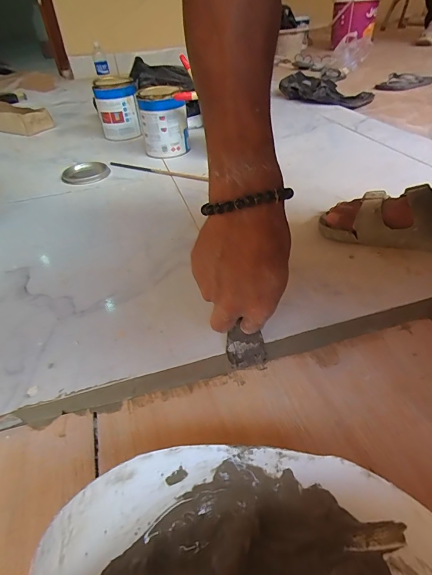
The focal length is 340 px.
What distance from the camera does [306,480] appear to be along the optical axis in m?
0.227

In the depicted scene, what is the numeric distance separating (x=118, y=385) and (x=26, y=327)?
0.155 metres

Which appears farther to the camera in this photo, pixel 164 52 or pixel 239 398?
pixel 164 52

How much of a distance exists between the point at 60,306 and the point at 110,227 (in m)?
0.195

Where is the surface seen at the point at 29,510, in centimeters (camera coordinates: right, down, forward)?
(-14.9, 17.8, 27.6)

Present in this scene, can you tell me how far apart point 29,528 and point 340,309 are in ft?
1.176

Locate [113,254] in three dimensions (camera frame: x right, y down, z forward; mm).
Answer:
(-155, -51, 523)

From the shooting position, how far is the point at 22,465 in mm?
303

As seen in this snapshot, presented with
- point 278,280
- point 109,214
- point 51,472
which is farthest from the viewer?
point 109,214

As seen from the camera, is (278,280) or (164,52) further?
(164,52)

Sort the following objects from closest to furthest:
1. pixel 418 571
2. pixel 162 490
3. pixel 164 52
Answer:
pixel 418 571 < pixel 162 490 < pixel 164 52

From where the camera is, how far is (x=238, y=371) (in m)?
0.374

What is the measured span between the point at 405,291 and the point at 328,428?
204 mm

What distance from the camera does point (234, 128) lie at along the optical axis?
0.248 m

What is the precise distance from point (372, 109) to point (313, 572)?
1266mm

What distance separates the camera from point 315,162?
0.758m

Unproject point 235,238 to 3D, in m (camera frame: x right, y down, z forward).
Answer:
(0.014, -0.036, 0.251)

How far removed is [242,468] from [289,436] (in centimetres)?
9.0

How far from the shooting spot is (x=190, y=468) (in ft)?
0.774

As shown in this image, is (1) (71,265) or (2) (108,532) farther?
(1) (71,265)

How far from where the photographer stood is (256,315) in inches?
10.72

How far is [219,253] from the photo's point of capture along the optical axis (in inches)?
10.24

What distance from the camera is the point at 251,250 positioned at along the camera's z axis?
252 millimetres
